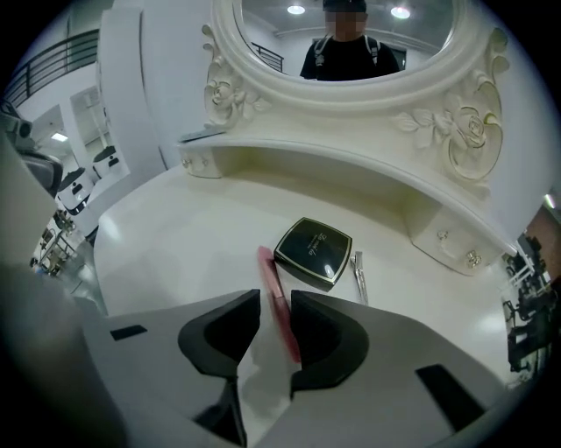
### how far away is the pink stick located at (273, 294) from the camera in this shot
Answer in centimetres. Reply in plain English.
In camera coordinates, the pink stick located at (273, 294) has a depth of 11.2 cm.

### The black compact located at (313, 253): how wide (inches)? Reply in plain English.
To fit around the black compact located at (313, 253), the fingers should spread 2.6 in.

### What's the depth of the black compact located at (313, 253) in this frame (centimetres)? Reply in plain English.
In camera coordinates, the black compact located at (313, 253) has a depth of 12.2 cm.

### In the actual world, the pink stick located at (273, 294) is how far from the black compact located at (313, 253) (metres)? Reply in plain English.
Between the pink stick located at (273, 294) and the black compact located at (313, 253), the distance is 0.053 m.

